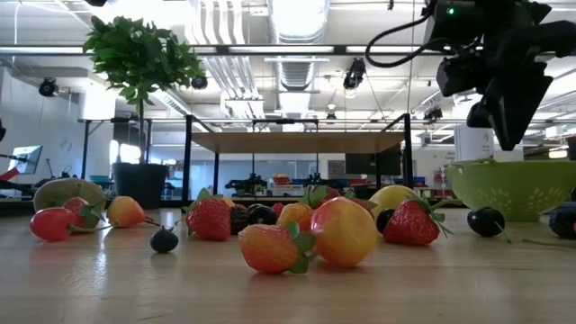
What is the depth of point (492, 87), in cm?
35.7
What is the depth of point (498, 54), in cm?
32.4
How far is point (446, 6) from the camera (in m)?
0.402
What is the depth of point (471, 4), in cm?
40.0
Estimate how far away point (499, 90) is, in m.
0.351
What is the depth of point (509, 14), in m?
0.387
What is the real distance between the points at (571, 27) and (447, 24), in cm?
14.0
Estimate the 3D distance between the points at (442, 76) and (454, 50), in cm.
3.7
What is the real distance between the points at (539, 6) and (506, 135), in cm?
19.2
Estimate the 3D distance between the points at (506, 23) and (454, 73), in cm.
9.4
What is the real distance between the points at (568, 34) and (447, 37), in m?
0.146
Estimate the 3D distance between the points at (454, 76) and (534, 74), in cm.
8.1
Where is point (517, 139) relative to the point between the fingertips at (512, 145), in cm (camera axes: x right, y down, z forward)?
-0.3, -0.6, -1.1
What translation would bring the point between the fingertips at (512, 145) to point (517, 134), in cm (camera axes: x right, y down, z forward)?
-0.2, -1.2, -1.1
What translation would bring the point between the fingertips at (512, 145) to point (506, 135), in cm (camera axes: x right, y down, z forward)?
0.3, -1.3, 1.5
